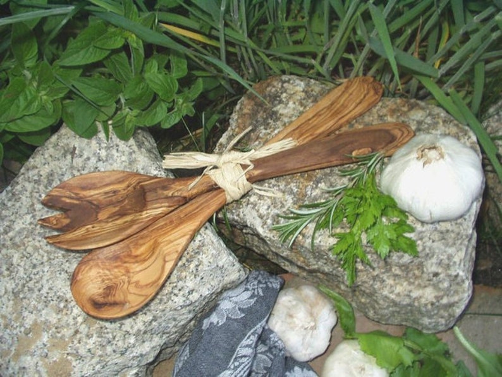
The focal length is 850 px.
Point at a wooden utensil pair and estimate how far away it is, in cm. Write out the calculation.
Location: (178, 211)
Edges: (72, 277), (380, 95)
Span in pixels = sqrt((380 - 72)^2 + (277 - 95)^2) = 358 px
True span: about 24.7 cm
Depth = focal length * true span / span in pixels = 850 * 24.7 / 358 = 58.6 cm
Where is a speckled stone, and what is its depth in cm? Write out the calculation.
Location: (387, 279)
Edges: (239, 104), (459, 313)
Span in pixels = sqrt((459 - 239)^2 + (313 - 104)^2) = 303 px
True span: about 21.6 cm
Depth = focal length * true span / span in pixels = 850 * 21.6 / 303 = 60.6 cm
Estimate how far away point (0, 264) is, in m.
0.602
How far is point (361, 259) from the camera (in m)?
0.584
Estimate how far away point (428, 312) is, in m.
0.605
